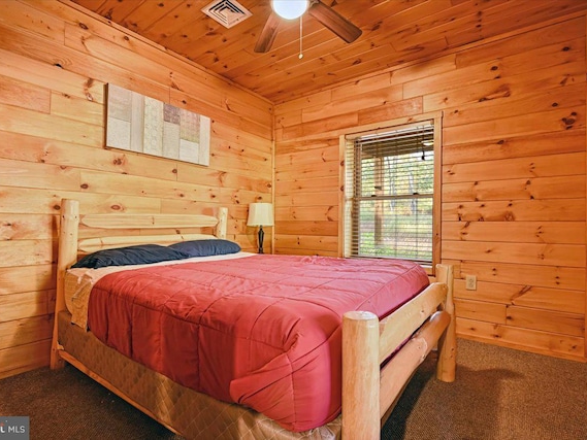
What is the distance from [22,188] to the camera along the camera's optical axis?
205cm

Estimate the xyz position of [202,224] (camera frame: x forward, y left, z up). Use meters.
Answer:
(3.09, 0.89, -0.04)

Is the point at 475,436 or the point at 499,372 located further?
the point at 499,372

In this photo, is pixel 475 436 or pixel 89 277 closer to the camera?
pixel 475 436

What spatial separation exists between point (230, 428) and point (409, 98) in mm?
3122

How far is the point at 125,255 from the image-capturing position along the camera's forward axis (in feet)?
6.92

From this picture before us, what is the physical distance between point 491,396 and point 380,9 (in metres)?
2.68

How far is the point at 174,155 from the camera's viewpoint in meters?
2.92

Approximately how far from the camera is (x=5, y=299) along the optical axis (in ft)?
6.58

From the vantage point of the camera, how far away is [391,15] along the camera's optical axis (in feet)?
8.08

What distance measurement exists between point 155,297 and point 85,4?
2.35 m

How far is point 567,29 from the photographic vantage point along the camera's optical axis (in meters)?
2.45

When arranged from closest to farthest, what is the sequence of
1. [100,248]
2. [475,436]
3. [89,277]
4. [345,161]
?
[475,436]
[89,277]
[100,248]
[345,161]

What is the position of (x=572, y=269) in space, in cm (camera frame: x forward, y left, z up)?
(240, -208, -37)

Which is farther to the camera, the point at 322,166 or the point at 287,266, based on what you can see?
the point at 322,166

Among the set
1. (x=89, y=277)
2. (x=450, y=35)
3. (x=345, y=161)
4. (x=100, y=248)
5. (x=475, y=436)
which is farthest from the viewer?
(x=345, y=161)

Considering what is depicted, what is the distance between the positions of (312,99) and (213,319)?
326 centimetres

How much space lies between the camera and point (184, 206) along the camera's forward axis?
3.04 m

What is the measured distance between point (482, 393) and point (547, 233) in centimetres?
140

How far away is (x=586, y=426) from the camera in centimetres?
157

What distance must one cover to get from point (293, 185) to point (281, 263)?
6.01 ft

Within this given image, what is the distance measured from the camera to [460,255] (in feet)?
9.31

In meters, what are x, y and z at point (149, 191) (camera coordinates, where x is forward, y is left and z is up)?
(2.76, 1.27, 0.25)
